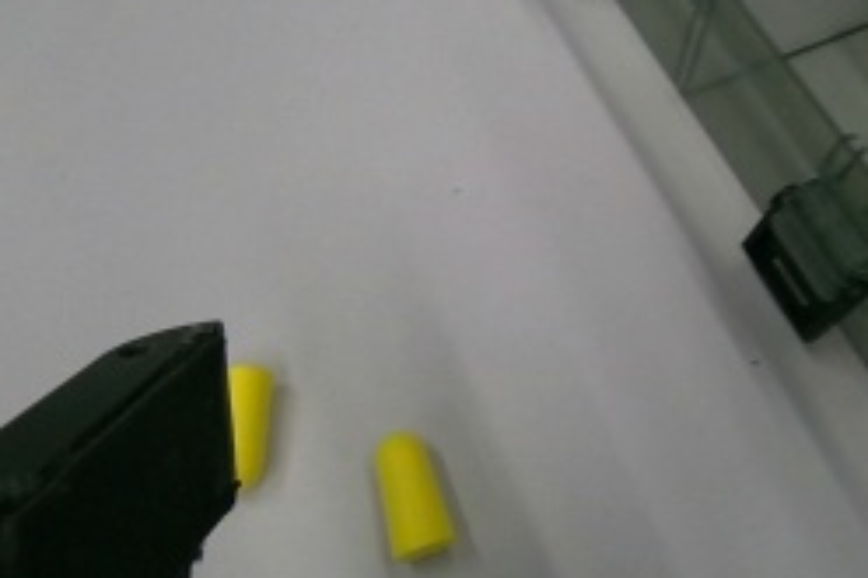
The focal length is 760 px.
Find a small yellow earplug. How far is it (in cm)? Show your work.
Position in the image: (418, 520)
Endpoints: (399, 432), (424, 555)
Size in pixels = √((424 − 399)² + (555 − 432)²) = 126 px
True size ≈ 2.5 cm
Depth = focal length × true size ÷ size in pixels = 760 × 2.5 ÷ 126 = 15.1 cm
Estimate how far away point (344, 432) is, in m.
0.162
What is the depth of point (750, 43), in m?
0.155
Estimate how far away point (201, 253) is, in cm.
17.9
